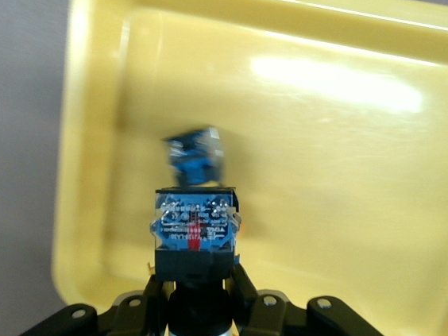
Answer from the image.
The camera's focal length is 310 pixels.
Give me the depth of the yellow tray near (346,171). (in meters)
0.223 m, roughly.

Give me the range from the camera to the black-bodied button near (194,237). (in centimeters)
That's 12.8 cm.

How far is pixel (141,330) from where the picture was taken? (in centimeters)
Depth: 9.4 cm.

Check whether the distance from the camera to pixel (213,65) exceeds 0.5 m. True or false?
false

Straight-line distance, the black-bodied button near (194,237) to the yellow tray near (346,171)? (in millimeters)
~141 mm

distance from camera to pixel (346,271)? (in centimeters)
The camera is 24.2 cm from pixel (346,271).

